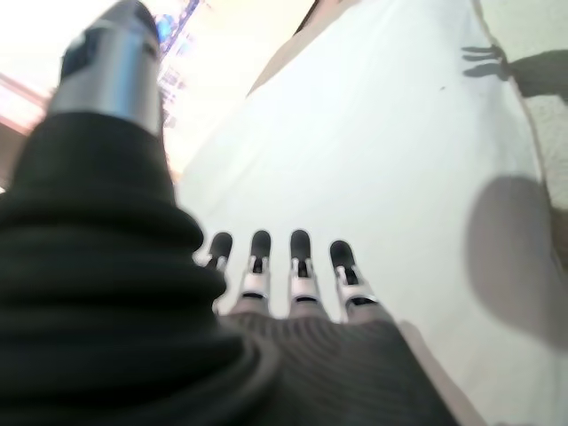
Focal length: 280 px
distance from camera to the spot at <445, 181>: 32.8 cm
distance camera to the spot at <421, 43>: 46.5 cm
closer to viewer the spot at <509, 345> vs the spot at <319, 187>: the spot at <509, 345>
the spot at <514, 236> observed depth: 27.6 cm
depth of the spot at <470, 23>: 44.2 cm
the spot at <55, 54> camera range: 212.0 cm
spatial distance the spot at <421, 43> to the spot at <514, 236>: 34.6 cm
